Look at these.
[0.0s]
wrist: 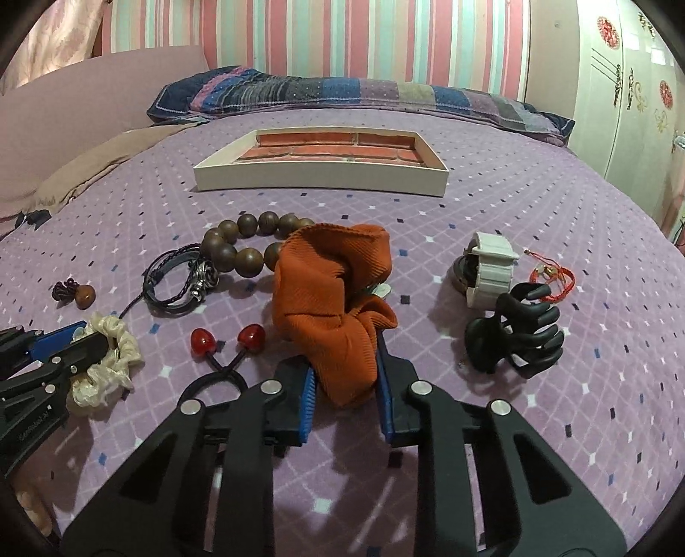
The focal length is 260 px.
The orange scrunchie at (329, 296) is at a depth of 3.7 inches.
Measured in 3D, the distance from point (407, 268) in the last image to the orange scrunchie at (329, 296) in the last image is 4.5 inches.
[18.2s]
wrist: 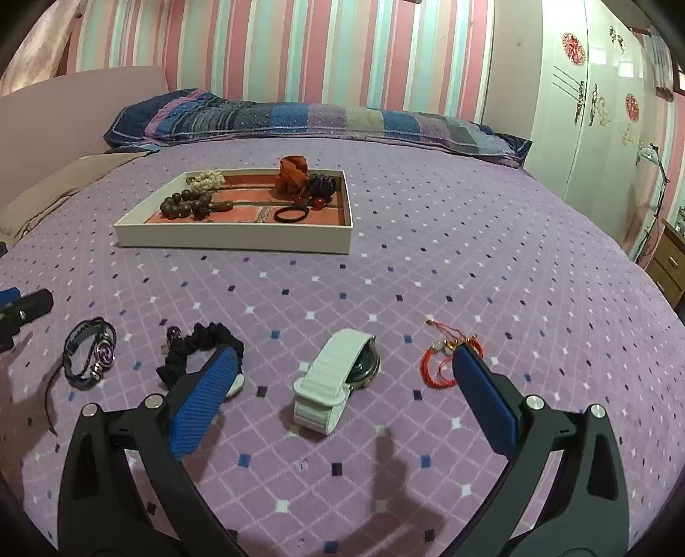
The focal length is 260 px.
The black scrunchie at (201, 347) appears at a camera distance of 7.0 inches.
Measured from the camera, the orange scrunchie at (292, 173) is 15.8 inches away.
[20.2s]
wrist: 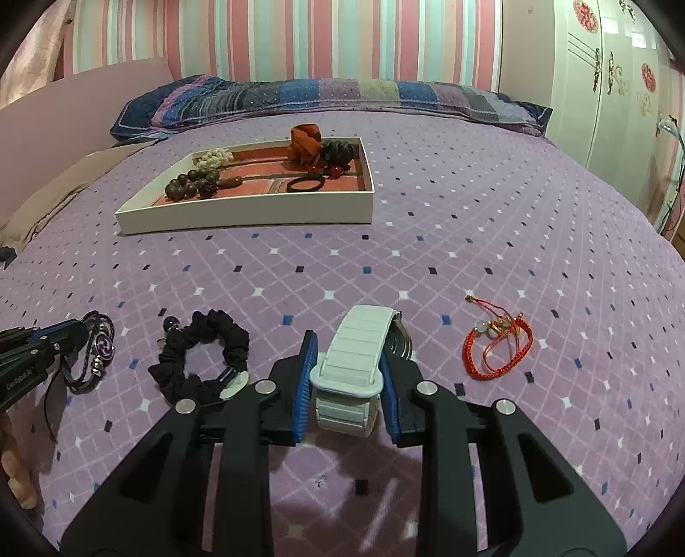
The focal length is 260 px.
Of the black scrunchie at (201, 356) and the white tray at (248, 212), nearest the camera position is the black scrunchie.
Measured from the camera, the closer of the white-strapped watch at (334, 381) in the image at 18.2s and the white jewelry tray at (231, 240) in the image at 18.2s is the white-strapped watch.
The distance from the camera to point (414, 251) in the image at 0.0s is 8.3 inches.
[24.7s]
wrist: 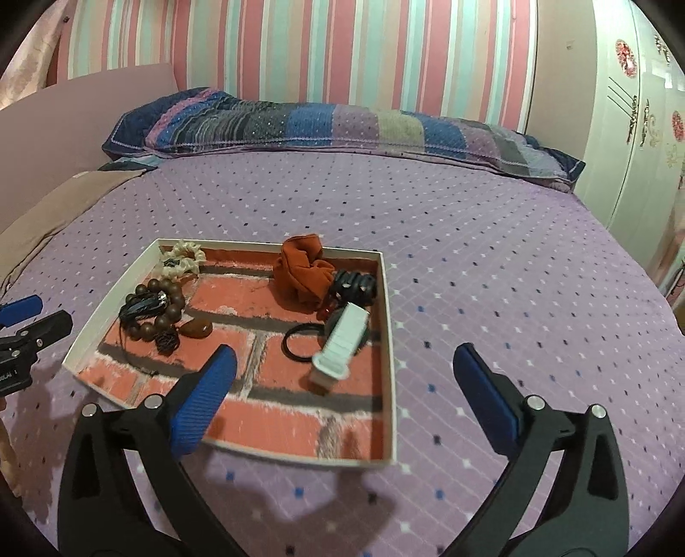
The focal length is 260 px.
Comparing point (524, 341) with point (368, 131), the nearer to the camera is point (524, 341).
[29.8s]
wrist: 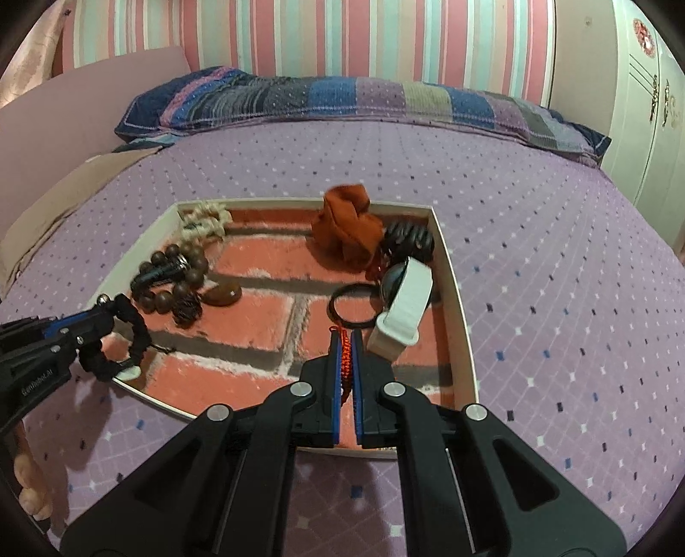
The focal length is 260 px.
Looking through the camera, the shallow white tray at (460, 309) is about 6.8 inches away.
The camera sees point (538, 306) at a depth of 8.3 inches.
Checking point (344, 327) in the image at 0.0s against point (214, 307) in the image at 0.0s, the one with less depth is point (344, 327) in the image at 0.0s.
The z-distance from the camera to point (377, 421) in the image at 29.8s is 2.6 inches.
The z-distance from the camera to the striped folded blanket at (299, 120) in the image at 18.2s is 38.3 inches.
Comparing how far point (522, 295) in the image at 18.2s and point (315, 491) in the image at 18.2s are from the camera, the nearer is point (315, 491) in the image at 18.2s.
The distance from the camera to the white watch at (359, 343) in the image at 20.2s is 3.8 inches.
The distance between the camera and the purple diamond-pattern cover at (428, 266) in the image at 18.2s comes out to 11.8 inches.
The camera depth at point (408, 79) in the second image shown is 52.8 inches.
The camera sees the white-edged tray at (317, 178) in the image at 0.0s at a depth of 11.7 inches.
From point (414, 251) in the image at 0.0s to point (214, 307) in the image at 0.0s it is 6.2 inches.
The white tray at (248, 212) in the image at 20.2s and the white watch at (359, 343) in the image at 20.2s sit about 8.1 inches from each other.
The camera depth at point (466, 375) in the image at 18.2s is 3.7 inches.
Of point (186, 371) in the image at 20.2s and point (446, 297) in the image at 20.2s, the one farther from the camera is point (446, 297) in the image at 20.2s.
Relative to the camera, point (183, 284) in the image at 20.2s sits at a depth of 7.7 inches.
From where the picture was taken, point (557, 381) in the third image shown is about 4.8 inches away.
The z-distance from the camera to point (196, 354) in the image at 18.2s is 6.8 inches.
